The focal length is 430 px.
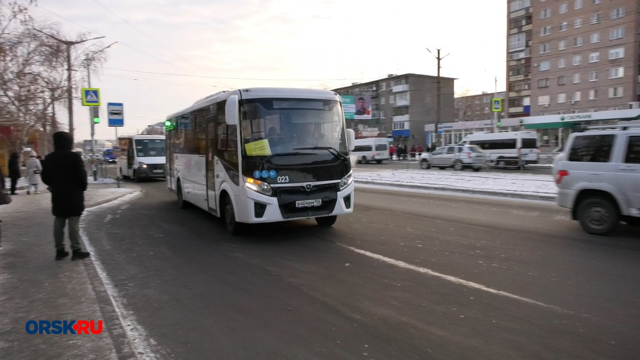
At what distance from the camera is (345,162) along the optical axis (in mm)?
8266

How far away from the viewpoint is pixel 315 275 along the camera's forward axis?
228 inches

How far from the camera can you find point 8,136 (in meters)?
26.0

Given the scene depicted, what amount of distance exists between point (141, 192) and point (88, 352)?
16.0 meters

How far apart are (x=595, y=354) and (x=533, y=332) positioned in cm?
52

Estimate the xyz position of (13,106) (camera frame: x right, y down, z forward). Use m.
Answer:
(-15.11, -3.63, 21.31)

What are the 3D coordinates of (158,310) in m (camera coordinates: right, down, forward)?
(-1.74, 1.41, 4.68)

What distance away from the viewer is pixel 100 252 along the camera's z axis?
7445 millimetres

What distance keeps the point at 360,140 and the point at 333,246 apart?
118ft

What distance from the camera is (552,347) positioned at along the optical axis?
3670 millimetres

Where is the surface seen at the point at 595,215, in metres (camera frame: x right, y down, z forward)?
(5.22, 0.68, 8.20)

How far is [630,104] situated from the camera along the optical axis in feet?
155

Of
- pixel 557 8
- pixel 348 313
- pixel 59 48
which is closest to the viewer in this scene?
pixel 348 313

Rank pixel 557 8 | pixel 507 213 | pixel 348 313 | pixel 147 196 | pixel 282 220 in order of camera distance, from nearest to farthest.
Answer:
pixel 348 313
pixel 282 220
pixel 507 213
pixel 147 196
pixel 557 8

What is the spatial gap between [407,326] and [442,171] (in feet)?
79.1

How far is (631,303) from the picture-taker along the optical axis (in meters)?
4.70

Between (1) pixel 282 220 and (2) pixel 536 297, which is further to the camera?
(1) pixel 282 220

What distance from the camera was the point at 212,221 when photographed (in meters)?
10.5

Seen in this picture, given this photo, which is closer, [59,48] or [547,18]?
[59,48]

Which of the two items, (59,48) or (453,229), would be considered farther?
(59,48)

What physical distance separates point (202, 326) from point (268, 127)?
4.28m

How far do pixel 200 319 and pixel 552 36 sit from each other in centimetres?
6824

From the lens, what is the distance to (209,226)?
32.3 ft
